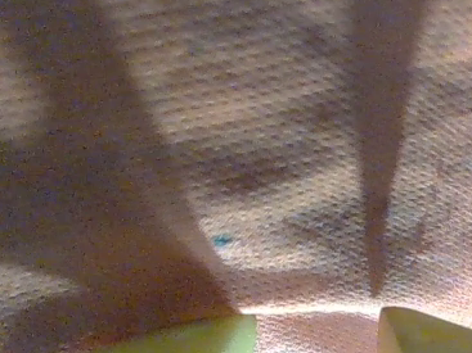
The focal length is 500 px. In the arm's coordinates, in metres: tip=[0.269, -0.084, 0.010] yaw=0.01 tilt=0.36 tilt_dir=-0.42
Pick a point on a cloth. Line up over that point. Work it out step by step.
Cloth: pixel (121, 14)
Where the gripper would land: (306, 323)
Offset right in the image ≈ -0.020 m
Offset up in the image ≈ 0.063 m
Image right, in the arm's axes = (cos(yaw), sin(yaw)) = (cos(0.01), sin(0.01)) = (1.000, 0.010)
Image up, in the arm's axes = (-sin(yaw), cos(yaw)) = (-0.010, 1.000)
Move = offset right × image right + offset up × image up = -0.020 × (1.000, 0.010) + 0.063 × (-0.010, 1.000) = (-0.021, 0.063) m
Goal = tip + move = (0.269, -0.084) + (-0.021, 0.063) = (0.248, -0.021) m
Length of the move = √((-0.021)² + 0.063²) = 0.066 m
Lined up already (within 0.02 m)? 0.066 ≥ 0.02, so no
